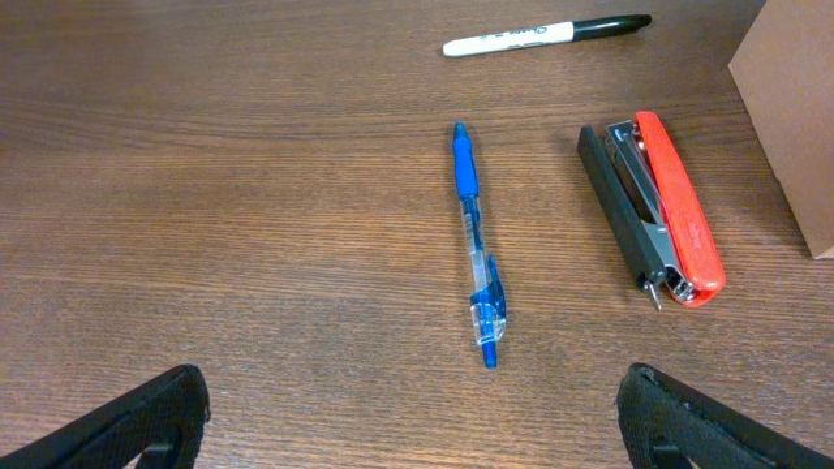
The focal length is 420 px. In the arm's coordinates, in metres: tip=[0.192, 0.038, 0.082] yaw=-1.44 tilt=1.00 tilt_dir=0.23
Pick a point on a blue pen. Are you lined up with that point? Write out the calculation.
Blue pen: pixel (488, 305)
Spot straight below the gripper: (448, 432)
Offset right in the image: about 0.020 m
Offset up in the image: about 0.052 m
Image right, in the arm's axes = (cos(yaw), sin(yaw)) = (cos(-1.44), sin(-1.44)) = (0.130, -0.991)
Image up, in the arm's axes = (-sin(yaw), cos(yaw)) = (0.991, 0.130)
Move = offset right * image right + offset up * image up = 0.020 * (0.130, -0.991) + 0.052 * (0.991, 0.130) = (0.054, -0.013) m
Target = tip + move = (0.192, 0.038) + (0.054, -0.013) = (0.246, 0.025) m
Length of the move = sqrt(0.054^2 + (-0.013)^2) = 0.056 m
Lined up (within 0.02 m)? 0.056 >= 0.02, so no
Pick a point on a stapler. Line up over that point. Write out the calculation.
Stapler: pixel (635, 170)
Spot straight below the gripper: (448, 432)
Offset right in the image: about 0.097 m
Offset up in the image: about 0.114 m
Image right, in the arm's axes = (cos(yaw), sin(yaw)) = (cos(-1.44), sin(-1.44)) = (0.130, -0.991)
Image up, in the arm's axes = (-sin(yaw), cos(yaw)) = (0.991, 0.130)
Move = offset right * image right + offset up * image up = 0.097 * (0.130, -0.991) + 0.114 * (0.991, 0.130) = (0.126, -0.081) m
Target = tip + move = (0.192, 0.038) + (0.126, -0.081) = (0.318, -0.043) m
Length of the move = sqrt(0.126^2 + (-0.081)^2) = 0.150 m
Lined up already (within 0.02 m)? 0.150 >= 0.02, so no
